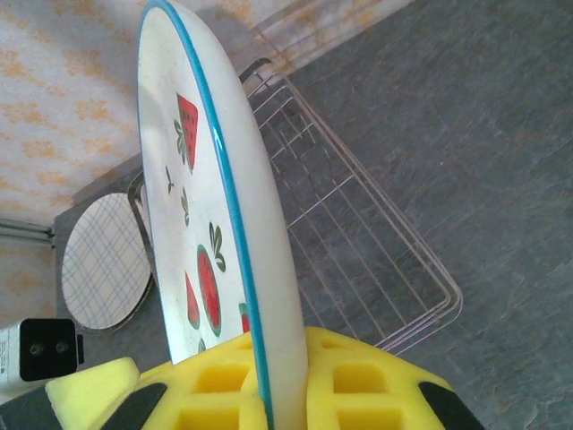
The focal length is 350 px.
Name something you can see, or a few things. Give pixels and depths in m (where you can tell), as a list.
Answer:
- wire rack (358, 224)
- plate (179, 134): 0.152 m

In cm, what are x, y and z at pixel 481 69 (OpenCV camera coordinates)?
(24.9, -18.6, 45.2)

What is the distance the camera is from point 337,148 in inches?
20.29

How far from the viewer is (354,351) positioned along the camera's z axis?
0.247ft

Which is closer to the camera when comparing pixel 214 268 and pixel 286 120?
pixel 214 268

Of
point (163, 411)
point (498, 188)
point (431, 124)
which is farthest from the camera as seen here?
point (431, 124)

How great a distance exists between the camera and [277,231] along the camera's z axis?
6.3 cm

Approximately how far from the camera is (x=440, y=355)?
1.332 ft

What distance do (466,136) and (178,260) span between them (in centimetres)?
39.5

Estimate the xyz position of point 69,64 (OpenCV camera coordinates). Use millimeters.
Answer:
(-301, -202, 472)

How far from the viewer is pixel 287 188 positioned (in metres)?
0.547

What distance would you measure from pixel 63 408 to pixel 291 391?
161mm

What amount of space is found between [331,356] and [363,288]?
40.5cm

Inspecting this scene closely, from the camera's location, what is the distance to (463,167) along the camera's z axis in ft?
1.434

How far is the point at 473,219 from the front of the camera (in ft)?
1.377

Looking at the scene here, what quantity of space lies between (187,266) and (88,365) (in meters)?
0.637

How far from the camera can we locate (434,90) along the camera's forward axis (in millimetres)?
474
